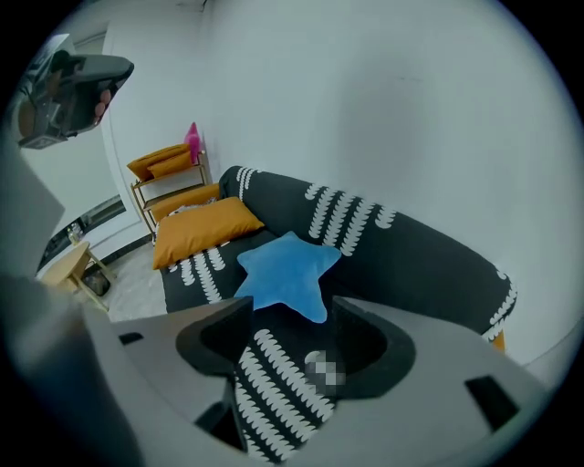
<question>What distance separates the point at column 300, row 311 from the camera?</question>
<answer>304 mm.</answer>
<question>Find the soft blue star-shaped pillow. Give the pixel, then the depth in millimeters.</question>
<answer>column 287, row 275, 337 mm</answer>
